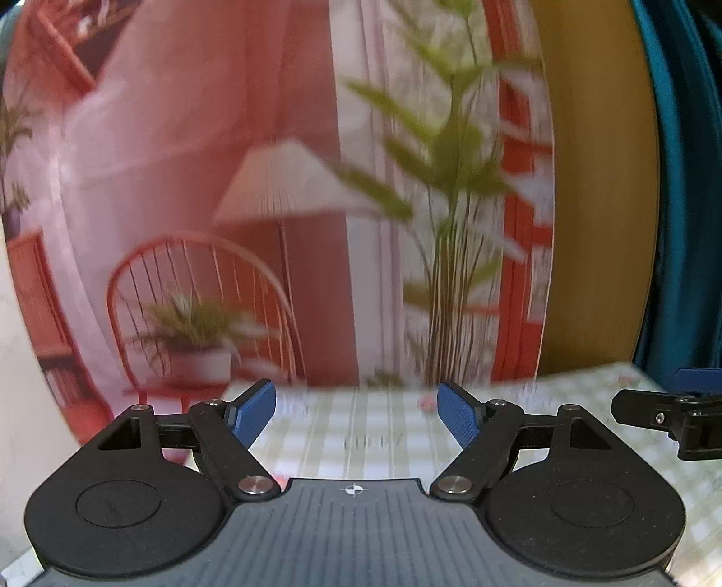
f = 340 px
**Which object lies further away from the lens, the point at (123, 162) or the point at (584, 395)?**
the point at (584, 395)

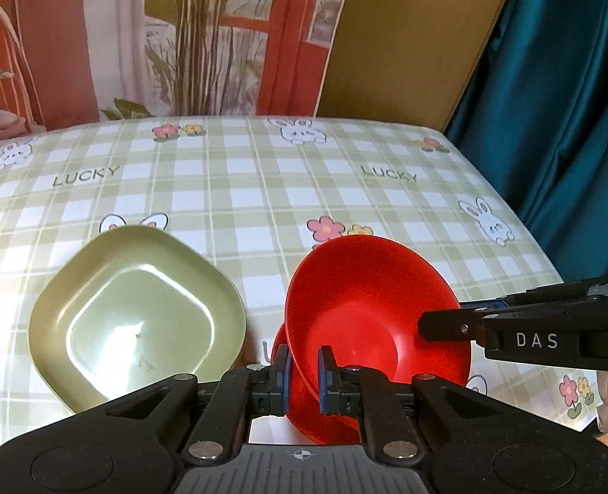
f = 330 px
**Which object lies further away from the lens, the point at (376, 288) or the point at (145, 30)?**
the point at (145, 30)

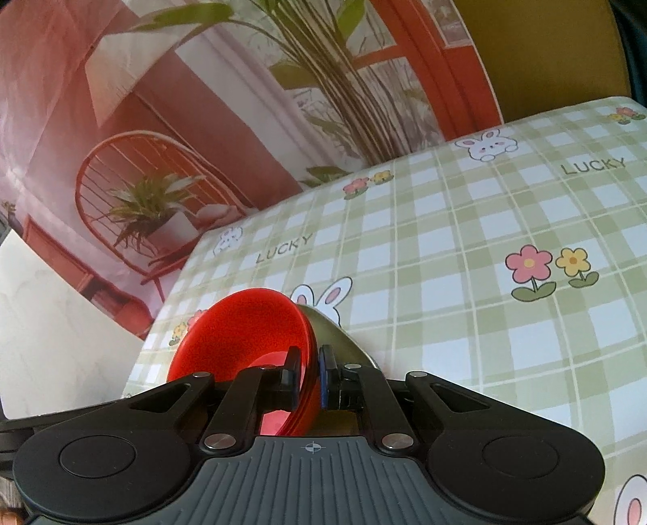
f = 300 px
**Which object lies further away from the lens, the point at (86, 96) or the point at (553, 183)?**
the point at (86, 96)

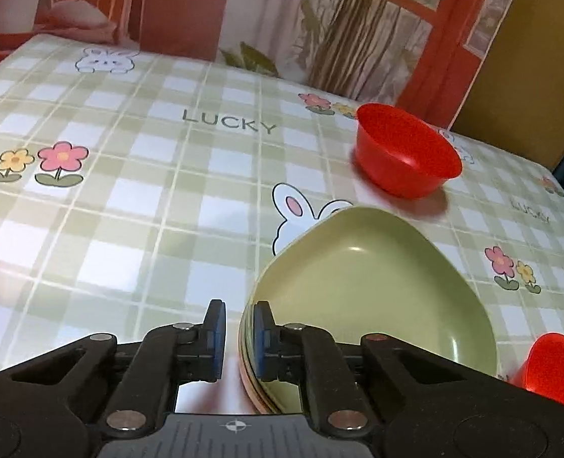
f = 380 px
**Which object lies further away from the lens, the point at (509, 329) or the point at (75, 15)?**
the point at (75, 15)

